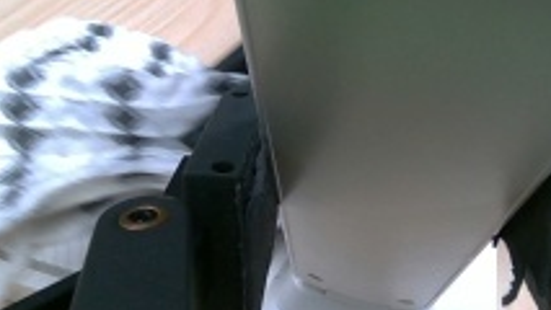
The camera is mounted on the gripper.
Prompt: The surface at (73, 226) or the surface at (112, 303), farther from camera?
Response: surface at (73, 226)

Prompt: How far does the camera sit from the surface at (399, 76), in cm? Digits only.
Response: 6.2

Prompt: From where this photo was taken, how far away is the surface at (231, 259), in cm? Digits only.
Response: 8.3

Prompt: What distance separates the surface at (482, 83) from the surface at (399, 76), in cm? Digits only.
Response: 0.9

Prompt: From this vantage point, how far off is the surface at (177, 207), in cm? Digits only.
Response: 7.6

